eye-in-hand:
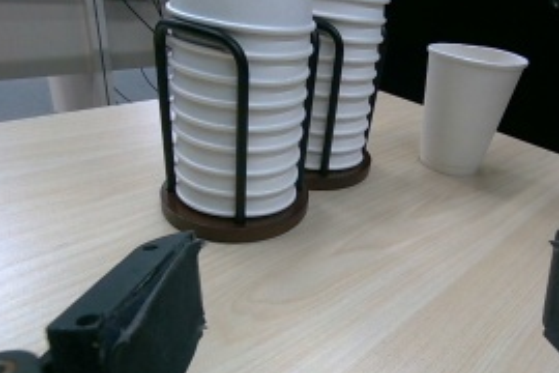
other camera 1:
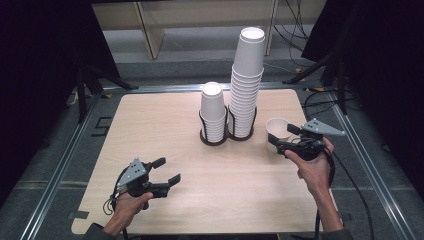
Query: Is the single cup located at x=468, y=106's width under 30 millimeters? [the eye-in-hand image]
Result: no
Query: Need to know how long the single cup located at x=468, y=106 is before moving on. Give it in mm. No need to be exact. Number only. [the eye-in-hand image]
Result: 121
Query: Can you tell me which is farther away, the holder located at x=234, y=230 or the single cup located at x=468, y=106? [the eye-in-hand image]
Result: single cup
